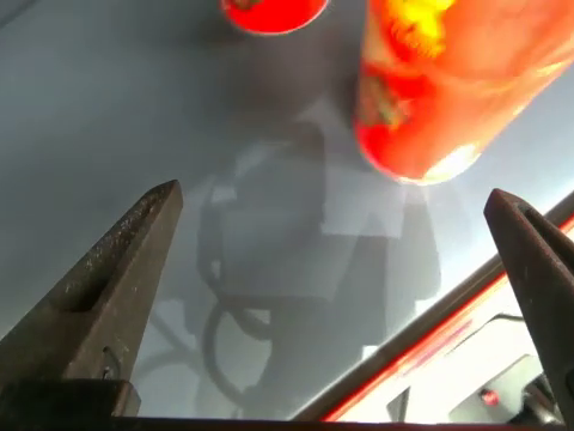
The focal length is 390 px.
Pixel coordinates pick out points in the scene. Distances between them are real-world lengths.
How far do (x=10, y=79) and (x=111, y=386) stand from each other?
253 mm

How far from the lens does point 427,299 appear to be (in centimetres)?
18.8

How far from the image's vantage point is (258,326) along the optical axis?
197 millimetres

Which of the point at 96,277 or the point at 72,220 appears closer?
the point at 96,277

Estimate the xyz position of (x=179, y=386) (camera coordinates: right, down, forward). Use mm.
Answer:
(-53, 85, 196)

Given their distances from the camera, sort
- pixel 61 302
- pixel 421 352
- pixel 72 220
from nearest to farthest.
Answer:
pixel 61 302
pixel 421 352
pixel 72 220

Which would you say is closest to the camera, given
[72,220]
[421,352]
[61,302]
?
[61,302]

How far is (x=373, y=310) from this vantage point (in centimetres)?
19.1

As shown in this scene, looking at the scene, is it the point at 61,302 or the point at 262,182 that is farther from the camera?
the point at 262,182

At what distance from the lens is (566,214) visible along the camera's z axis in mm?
188

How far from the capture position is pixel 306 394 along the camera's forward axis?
0.615 feet

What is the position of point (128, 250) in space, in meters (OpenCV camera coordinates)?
(-0.038, 0.009, 0.097)

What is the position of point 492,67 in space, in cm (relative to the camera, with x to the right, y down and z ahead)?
(5.2, -3.7, 9.7)

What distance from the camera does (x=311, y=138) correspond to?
0.213 m

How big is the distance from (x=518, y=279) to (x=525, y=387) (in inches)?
37.82

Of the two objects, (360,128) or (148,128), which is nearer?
(360,128)

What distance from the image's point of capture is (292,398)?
0.188 m

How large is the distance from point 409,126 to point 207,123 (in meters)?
0.120

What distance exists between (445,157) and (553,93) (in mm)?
95

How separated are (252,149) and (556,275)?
15.9cm

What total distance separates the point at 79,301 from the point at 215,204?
0.131 meters

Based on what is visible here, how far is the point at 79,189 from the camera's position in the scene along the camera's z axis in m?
0.225

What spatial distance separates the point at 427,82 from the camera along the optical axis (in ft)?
0.376
